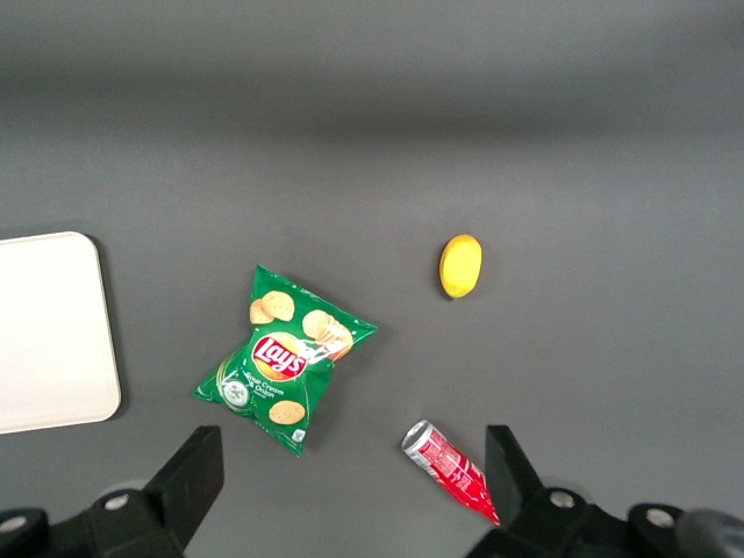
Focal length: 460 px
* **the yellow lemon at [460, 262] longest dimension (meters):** 0.07
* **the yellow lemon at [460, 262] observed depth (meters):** 0.54
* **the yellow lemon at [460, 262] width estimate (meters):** 0.05
